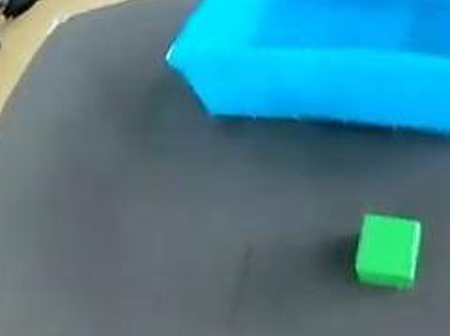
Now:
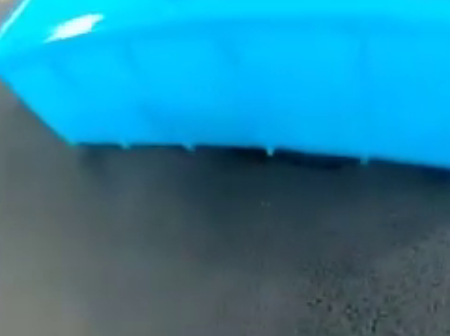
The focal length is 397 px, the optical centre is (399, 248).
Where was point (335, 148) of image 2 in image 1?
[374, 122]
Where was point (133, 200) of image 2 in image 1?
[259, 147]
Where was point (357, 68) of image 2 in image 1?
[385, 84]
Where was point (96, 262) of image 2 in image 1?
[235, 179]
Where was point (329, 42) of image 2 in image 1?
[372, 73]
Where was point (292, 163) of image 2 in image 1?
[351, 129]
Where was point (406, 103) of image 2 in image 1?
[407, 99]
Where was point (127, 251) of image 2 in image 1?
[257, 172]
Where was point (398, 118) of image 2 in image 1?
[405, 107]
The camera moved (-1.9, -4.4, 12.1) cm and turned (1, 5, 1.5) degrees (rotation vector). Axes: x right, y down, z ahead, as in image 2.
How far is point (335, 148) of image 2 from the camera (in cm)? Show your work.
In image 1: (374, 122)
Lens distortion: too large to triangulate
Depth by eye ≈ 13.0 cm
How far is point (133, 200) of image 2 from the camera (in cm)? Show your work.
In image 1: (259, 147)
Lens distortion: too large to triangulate
Depth by eye ≈ 12.6 cm
